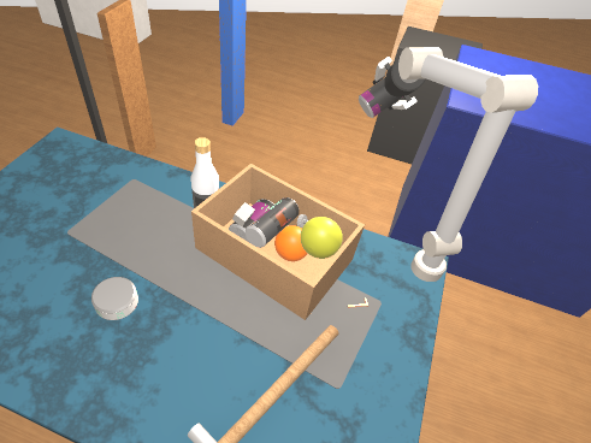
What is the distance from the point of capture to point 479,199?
160.2cm

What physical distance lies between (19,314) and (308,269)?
593 mm

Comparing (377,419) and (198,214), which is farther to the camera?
(198,214)

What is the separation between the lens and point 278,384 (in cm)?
72.7

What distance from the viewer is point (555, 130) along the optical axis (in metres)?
1.377

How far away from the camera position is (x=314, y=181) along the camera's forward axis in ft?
7.343

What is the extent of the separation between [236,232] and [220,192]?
95 mm

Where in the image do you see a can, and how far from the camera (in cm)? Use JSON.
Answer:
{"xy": [114, 297], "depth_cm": 79.7}

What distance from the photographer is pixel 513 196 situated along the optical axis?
1550 mm

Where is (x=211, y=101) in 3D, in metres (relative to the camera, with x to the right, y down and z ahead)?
(-0.528, -0.740, 2.637)

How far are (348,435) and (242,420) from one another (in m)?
0.185

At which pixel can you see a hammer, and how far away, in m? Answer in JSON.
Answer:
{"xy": [255, 413], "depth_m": 0.689}

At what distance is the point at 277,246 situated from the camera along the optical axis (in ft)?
2.982

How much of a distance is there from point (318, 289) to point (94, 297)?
0.435m

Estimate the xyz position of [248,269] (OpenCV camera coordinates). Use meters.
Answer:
(-0.098, 0.099, 0.860)

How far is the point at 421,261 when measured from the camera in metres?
0.949

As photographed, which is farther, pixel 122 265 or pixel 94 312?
pixel 122 265

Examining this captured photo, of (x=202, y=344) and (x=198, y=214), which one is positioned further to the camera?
(x=198, y=214)

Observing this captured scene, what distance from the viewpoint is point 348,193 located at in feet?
7.227
